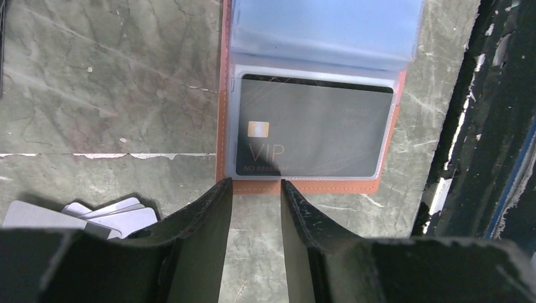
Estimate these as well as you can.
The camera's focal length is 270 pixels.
Does the black card measure wider than 100 mm?

nope

Starting at the black card in the picture, would you move down or up to reach the salmon-tan folding card holder at pixel (x=313, y=66)?

up

